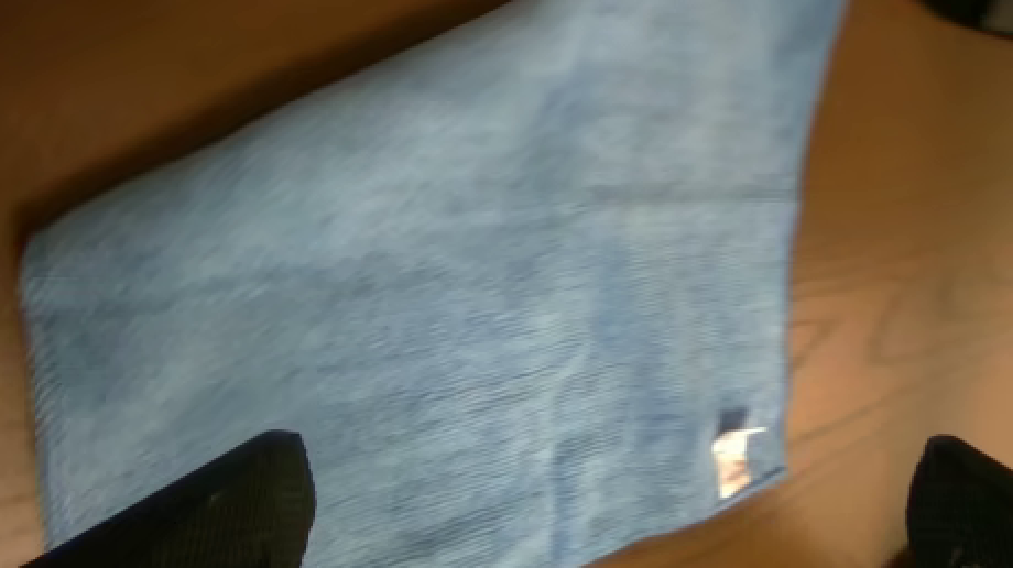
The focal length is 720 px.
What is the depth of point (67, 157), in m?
0.164
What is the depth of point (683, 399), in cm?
31.6
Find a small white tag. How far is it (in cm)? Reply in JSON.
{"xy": [727, 448], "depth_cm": 34.1}
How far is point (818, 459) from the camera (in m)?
0.396
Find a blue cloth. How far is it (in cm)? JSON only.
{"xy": [450, 278], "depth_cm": 23.4}
